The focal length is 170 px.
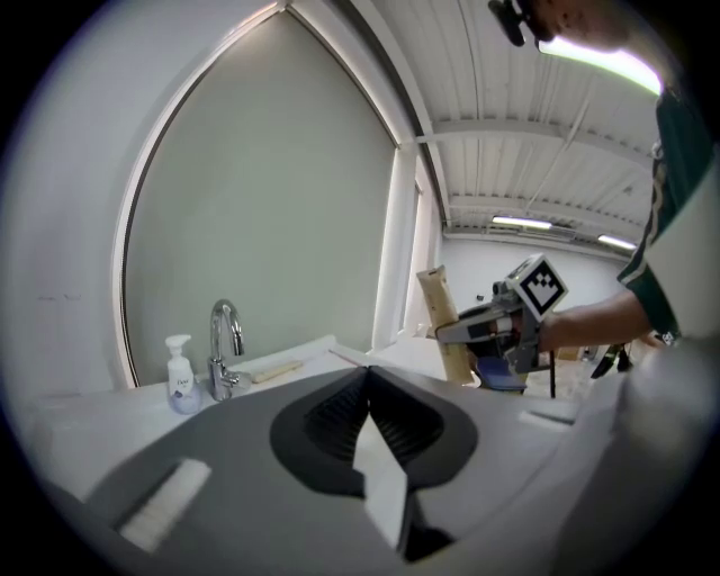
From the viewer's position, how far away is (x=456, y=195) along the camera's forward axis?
9.005 feet

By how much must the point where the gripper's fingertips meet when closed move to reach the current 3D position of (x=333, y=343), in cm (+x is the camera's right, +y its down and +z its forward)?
(-14.2, 20.6, 64.7)

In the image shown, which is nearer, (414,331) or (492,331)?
(492,331)

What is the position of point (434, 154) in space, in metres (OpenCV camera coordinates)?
(0.880, -1.624, 1.653)

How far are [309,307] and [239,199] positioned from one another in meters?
0.555

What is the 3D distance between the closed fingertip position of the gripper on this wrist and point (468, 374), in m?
0.221

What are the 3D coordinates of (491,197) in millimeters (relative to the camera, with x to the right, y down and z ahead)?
(2355, -1661, 2443)

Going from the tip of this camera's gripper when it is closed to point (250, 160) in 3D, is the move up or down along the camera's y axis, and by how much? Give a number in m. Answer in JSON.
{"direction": "up", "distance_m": 0.499}

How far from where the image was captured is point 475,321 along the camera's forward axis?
204 millimetres

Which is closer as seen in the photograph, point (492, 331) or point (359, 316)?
point (492, 331)

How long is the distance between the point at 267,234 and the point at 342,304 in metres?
0.629

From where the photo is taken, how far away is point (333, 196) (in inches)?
33.47

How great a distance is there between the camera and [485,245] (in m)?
3.582

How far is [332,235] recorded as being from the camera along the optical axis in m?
0.893

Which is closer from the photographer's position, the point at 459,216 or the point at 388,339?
the point at 388,339

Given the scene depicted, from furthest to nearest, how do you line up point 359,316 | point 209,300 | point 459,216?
point 459,216, point 359,316, point 209,300

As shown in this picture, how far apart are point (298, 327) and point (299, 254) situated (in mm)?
341

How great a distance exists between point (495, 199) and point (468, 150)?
1330mm

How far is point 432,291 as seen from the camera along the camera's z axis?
0.819ft

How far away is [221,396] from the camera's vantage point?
0.288 m

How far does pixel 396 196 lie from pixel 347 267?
976 mm

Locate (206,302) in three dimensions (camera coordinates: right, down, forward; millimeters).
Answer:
(-477, 44, 410)

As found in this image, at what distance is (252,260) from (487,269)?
4.614 metres

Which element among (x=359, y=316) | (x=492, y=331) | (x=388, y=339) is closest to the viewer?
(x=492, y=331)

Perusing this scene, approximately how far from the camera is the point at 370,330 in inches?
59.33

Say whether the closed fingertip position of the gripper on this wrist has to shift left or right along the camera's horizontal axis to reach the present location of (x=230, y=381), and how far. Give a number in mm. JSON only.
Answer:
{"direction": "left", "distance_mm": 298}

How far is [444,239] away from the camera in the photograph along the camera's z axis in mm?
4021
